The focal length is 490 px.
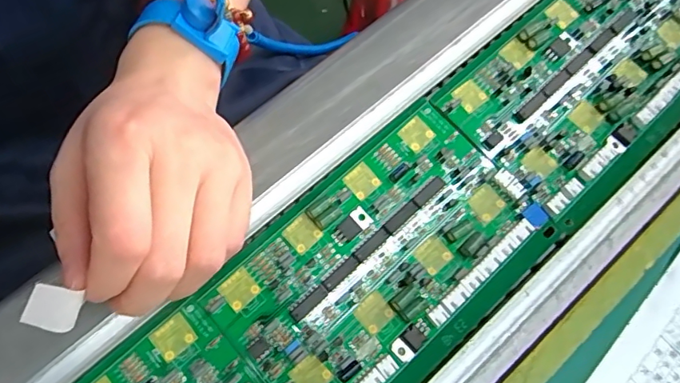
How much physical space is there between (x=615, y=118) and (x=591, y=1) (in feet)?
0.245

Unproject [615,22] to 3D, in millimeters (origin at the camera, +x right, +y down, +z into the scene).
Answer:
(156, -97, 289)

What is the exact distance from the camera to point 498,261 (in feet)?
0.787

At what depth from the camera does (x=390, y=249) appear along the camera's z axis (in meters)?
0.239

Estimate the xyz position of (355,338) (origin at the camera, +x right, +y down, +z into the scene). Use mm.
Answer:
(6, 68, 227)

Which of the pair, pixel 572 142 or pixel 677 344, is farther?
pixel 572 142

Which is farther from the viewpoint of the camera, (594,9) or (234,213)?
(594,9)

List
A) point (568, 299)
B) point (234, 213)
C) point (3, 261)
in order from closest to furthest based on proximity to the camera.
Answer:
point (234, 213) → point (568, 299) → point (3, 261)

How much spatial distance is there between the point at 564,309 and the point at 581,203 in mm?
59

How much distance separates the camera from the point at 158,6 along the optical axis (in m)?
0.234

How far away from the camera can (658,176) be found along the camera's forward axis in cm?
26.0

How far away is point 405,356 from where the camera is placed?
0.224m

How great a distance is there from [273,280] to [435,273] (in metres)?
0.078

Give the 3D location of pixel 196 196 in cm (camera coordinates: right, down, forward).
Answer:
(-5.3, 0.2, 17.4)

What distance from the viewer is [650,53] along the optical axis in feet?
0.933

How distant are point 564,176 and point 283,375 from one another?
172 mm

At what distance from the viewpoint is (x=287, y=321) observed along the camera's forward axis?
0.732 feet

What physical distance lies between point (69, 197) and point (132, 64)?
7.5cm

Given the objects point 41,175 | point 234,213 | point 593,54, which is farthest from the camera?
point 41,175

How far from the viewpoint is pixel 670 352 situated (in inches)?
9.00

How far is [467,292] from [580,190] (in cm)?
8.2

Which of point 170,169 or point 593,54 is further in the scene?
point 593,54

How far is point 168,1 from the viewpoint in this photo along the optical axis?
0.234m
